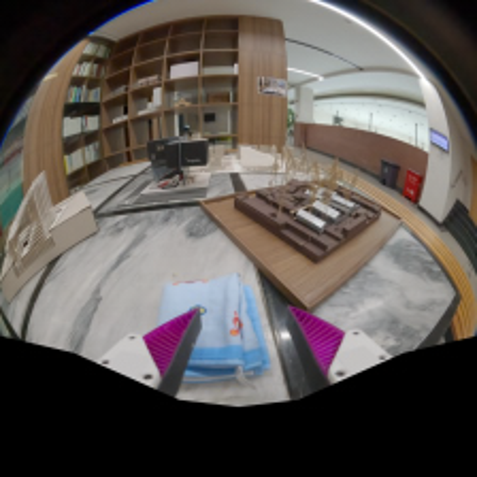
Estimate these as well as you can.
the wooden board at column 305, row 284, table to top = 19mm
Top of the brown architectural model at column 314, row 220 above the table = 50mm
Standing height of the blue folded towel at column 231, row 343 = 45mm
